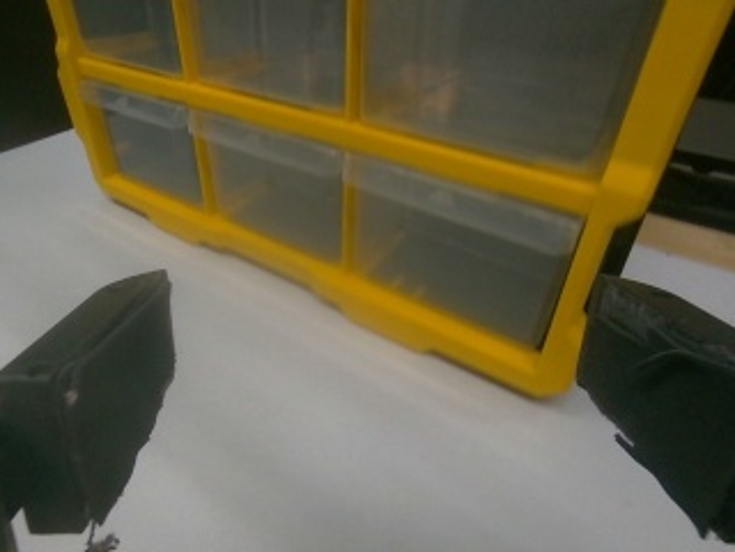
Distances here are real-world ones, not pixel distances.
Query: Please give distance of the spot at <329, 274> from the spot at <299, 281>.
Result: 4.1 centimetres
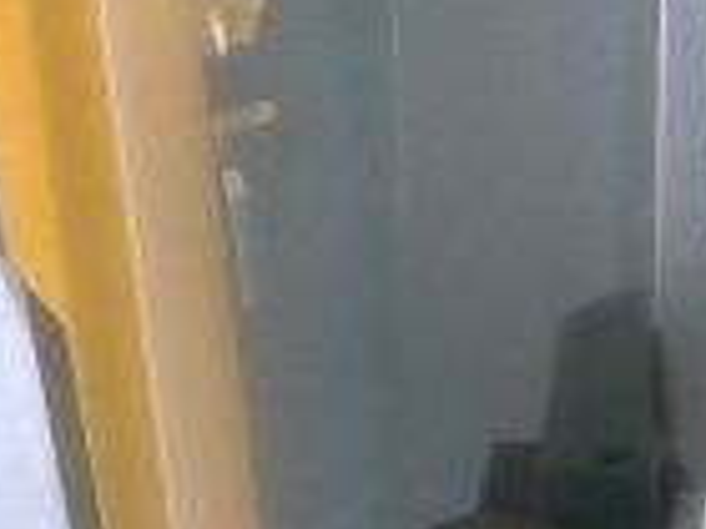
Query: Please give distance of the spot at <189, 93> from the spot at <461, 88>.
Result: 4.3 centimetres
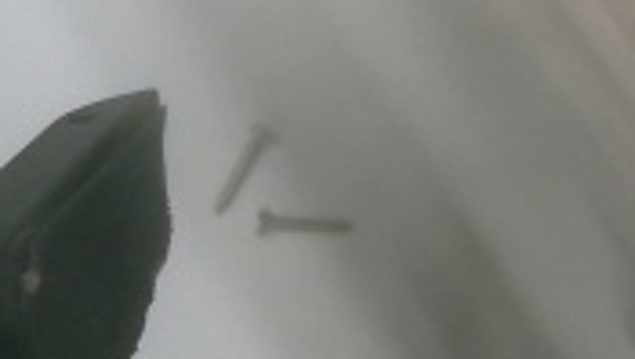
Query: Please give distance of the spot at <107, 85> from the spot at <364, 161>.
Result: 7.1 centimetres
